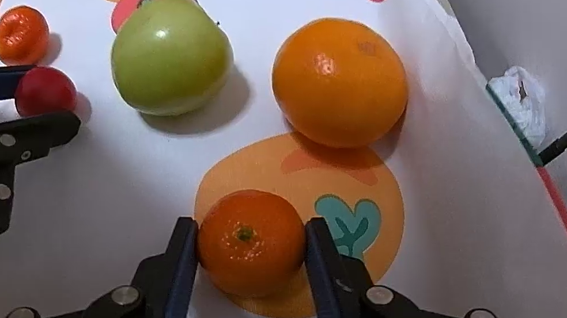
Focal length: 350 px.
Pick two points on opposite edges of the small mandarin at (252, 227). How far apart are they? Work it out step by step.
Actual size ≈ 3.8 cm
Opposite edges: (252, 189), (252, 298)
Size in pixels = 298 − 189 = 109 px
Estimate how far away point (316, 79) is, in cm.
13.3
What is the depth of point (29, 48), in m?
0.180
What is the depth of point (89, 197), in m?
0.150
